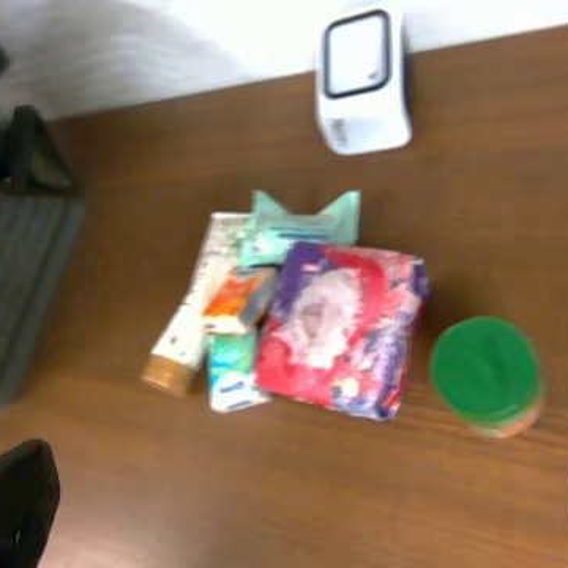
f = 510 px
Give me the depth of the Pantene tube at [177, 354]. In millimetres, please. No need to be exact. 498 mm.
I need the approach-axis distance from the fingertips to the green packet at [275, 229]. In millimetres, please. No need to be exact. 413 mm.
Does reaching the green packet at [275, 229] mean moving the hand left or right? Left.
